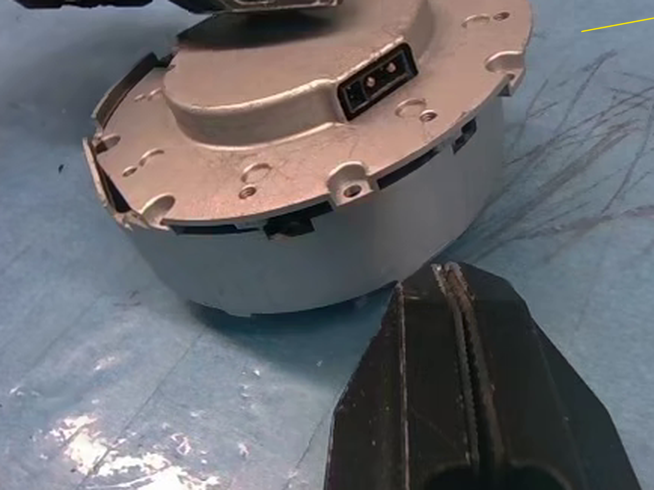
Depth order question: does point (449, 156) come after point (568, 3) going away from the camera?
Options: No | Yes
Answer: No
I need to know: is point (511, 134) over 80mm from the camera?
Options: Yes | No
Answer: Yes
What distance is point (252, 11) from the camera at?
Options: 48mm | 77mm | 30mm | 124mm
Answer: 124mm
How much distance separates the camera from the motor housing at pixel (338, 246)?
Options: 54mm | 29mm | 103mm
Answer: 103mm
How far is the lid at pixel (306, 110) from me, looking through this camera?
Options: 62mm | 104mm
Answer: 104mm
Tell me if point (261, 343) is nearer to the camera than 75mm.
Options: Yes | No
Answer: No
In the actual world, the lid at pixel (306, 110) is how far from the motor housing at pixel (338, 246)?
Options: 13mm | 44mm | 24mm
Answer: 24mm
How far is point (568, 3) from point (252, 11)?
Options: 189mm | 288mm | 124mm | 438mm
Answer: 124mm
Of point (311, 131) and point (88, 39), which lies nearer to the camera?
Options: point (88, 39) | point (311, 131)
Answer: point (311, 131)
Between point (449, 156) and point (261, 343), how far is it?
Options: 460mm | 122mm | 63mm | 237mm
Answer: 63mm
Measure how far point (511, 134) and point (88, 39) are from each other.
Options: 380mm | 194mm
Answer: 194mm
